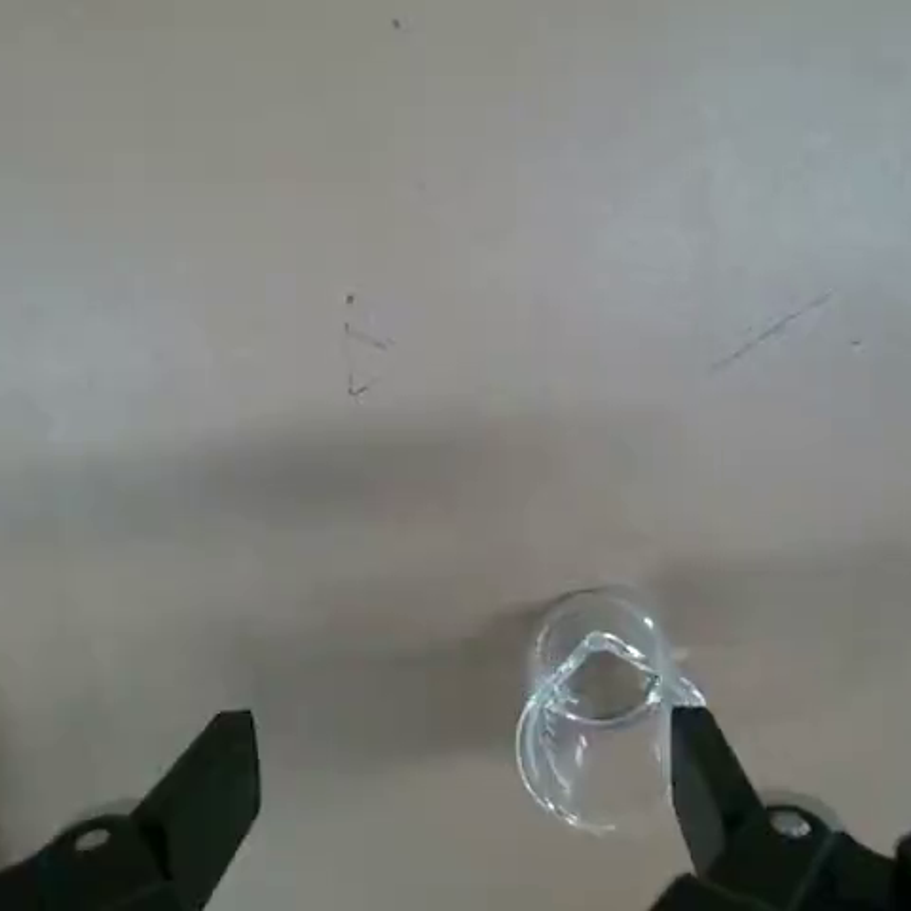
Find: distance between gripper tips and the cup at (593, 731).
4.0 in.
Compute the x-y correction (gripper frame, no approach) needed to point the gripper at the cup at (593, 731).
1.4 in to the right, then 1.8 in down.
